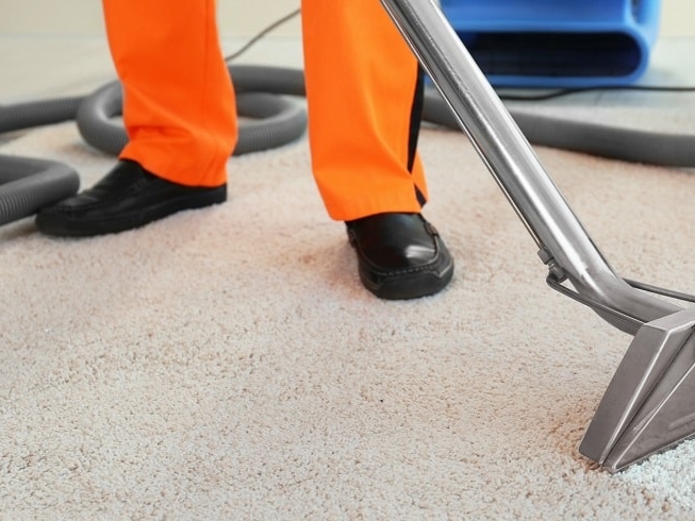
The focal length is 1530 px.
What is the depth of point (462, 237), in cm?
219.4
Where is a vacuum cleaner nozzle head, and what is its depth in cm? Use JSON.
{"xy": [692, 379], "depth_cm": 161.9}
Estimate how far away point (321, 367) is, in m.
1.839
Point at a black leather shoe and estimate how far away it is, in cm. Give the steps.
Pixel: (125, 202)
Edge pixels: (35, 219), (225, 185)
Size in the image = √((225 − 35)² + (219 − 185)²) = 193 px
Actual size ≈ 28.4 cm
Distance = focal length × actual size ÷ size in the image = 1530 × 28.4 ÷ 193 = 225.1 cm
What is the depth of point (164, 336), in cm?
193.0
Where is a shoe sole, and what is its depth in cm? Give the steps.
Pixel: (127, 220)
Edge pixels: (39, 231), (225, 197)
Size in the image = √((225 − 39)² + (231 − 197)²) = 189 px
Actual size ≈ 27.7 cm
Distance = focal length × actual size ÷ size in the image = 1530 × 27.7 ÷ 189 = 224.2 cm
